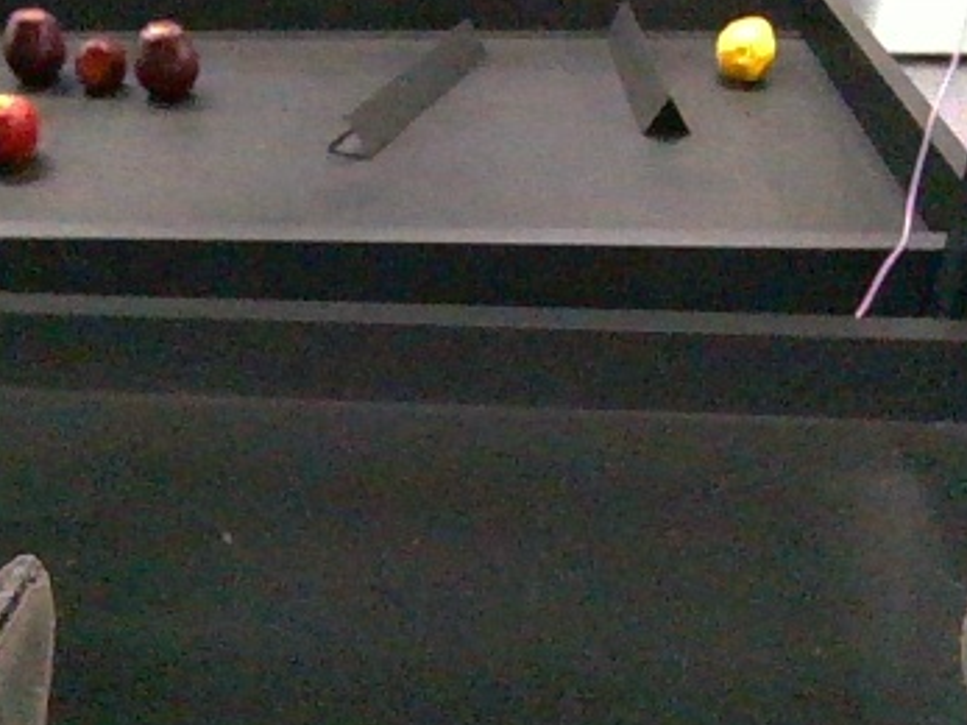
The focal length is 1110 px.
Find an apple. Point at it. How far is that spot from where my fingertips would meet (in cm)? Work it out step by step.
Where the fingertips would meet: pixel (502, 605), depth: about 10.0 cm
Apple: pixel (4, 121), depth: about 109.3 cm
Ahead = object depth - fingertip depth = 109.3 - 10.0 = 99.3 cm
Right of the fingertips: about -41.4 cm
Down from the fingertips: about -25.4 cm
Distance = sqrt(ahead^2 + right^2 + down^2) = sqrt(99.3^2 + (-41.4)^2 + (-25.4)^2) = 110.5 cm
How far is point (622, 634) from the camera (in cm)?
62.7
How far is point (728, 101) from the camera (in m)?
1.229
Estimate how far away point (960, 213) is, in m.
0.790
